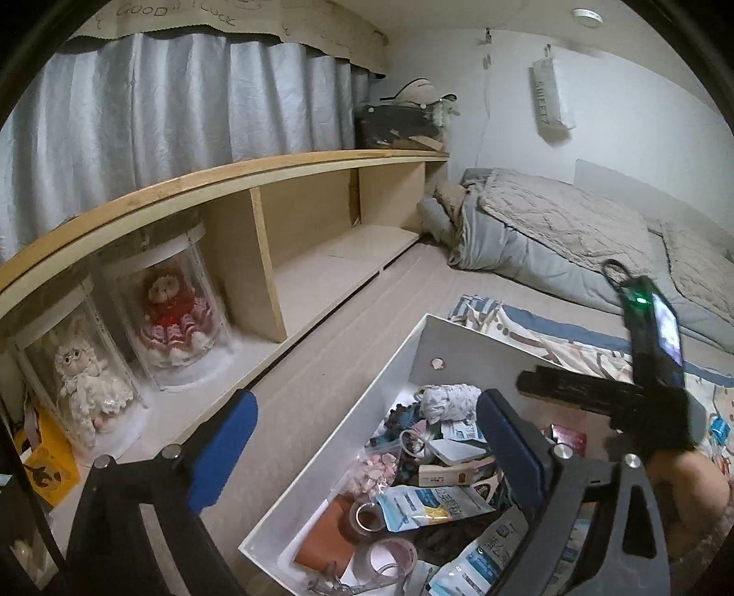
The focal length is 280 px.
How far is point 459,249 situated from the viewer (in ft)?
2.370

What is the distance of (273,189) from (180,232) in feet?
1.330

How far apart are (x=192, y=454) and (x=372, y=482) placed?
20.5 centimetres

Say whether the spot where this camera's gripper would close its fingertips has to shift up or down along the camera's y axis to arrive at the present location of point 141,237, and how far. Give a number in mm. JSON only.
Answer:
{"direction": "up", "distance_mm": 126}

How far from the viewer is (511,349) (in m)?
0.294

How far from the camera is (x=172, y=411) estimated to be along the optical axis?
0.312m

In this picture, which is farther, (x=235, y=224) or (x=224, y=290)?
(x=224, y=290)

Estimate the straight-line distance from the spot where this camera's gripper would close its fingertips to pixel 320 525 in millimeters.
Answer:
176

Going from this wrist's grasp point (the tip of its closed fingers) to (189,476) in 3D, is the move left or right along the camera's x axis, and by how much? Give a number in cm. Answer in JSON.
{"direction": "left", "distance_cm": 5.0}

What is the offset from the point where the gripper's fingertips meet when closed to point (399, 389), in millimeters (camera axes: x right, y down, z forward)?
(43, 59, 211)

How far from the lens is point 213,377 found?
37.2 centimetres

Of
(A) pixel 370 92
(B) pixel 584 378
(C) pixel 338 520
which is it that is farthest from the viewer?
(A) pixel 370 92

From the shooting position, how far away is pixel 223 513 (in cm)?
22.7

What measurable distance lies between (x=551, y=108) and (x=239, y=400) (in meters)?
1.208

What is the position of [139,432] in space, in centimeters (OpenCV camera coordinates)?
(-31.3, 16.5, 27.2)

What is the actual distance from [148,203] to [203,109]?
451mm

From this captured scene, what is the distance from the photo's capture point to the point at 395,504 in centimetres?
20.2

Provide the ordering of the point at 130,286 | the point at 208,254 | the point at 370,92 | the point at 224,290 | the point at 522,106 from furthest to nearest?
1. the point at 370,92
2. the point at 522,106
3. the point at 224,290
4. the point at 208,254
5. the point at 130,286

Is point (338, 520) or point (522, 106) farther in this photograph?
point (522, 106)

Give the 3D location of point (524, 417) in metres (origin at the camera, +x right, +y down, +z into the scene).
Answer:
(0.211, 0.138, 0.312)

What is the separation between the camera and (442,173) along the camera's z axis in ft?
3.640

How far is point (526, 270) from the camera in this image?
0.680 meters

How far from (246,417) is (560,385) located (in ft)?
0.611

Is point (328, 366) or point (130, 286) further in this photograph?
point (328, 366)

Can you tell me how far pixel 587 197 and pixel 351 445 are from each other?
110.3 cm

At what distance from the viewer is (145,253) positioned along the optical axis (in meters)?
0.251

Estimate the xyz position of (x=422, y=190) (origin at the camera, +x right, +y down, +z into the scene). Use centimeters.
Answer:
(19.3, -41.0, 86.6)
